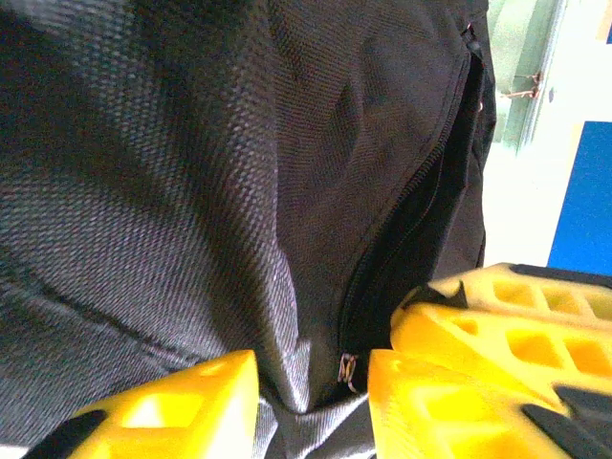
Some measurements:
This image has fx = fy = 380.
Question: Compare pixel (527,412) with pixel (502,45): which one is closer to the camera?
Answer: pixel (527,412)

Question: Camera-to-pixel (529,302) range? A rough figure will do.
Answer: 0.10 m

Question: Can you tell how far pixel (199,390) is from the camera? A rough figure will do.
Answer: 0.07 m

